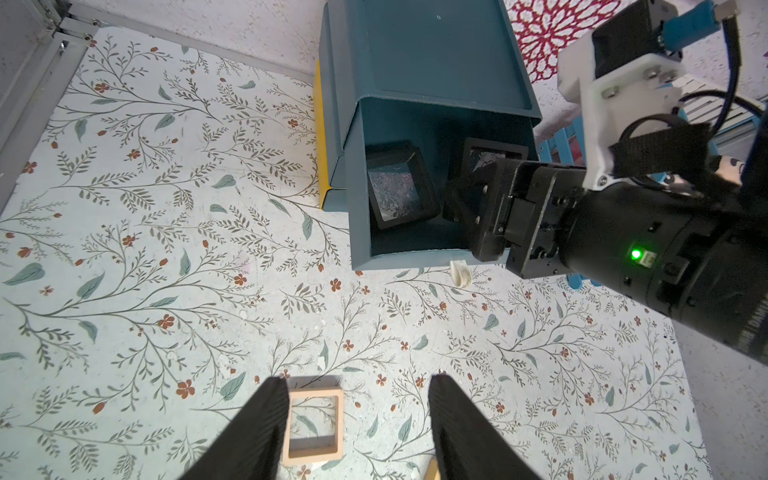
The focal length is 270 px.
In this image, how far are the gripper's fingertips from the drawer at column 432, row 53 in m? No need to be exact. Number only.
0.27

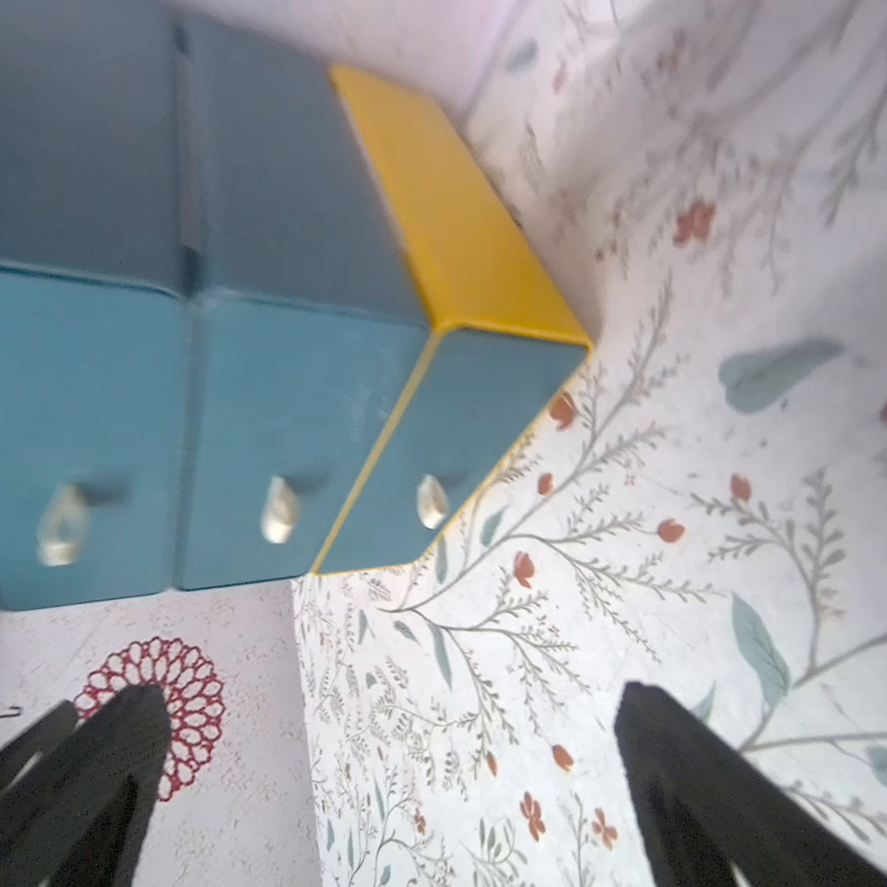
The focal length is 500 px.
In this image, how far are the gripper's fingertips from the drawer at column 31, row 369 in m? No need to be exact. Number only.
0.12

